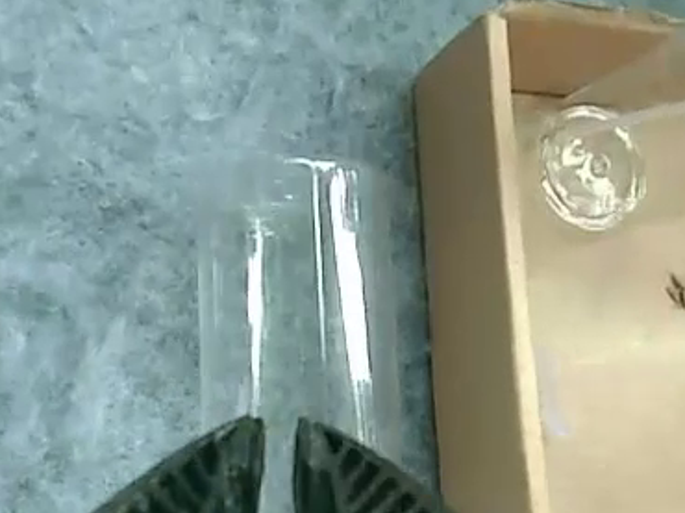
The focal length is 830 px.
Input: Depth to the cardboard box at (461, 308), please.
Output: around 19.6 centimetres
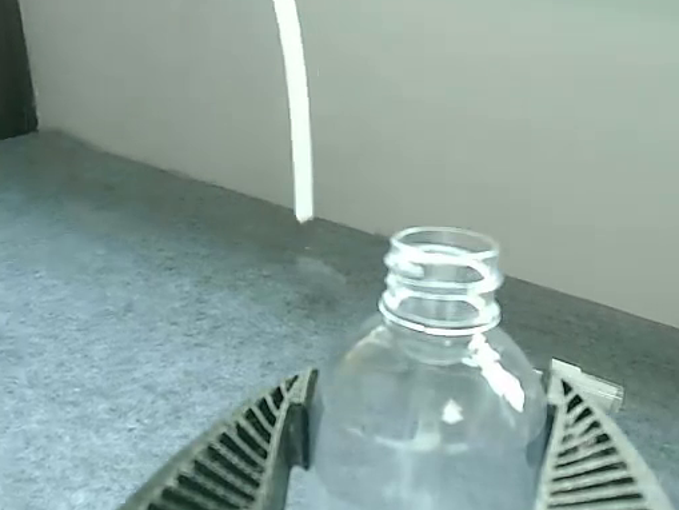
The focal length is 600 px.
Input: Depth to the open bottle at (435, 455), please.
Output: around 9.9 centimetres
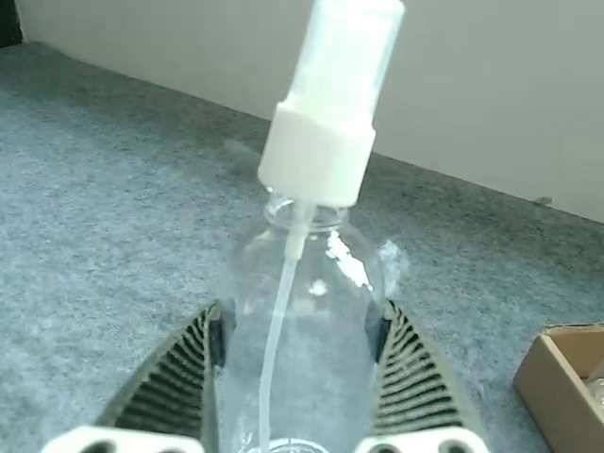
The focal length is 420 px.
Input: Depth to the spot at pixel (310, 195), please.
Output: around 8.5 centimetres
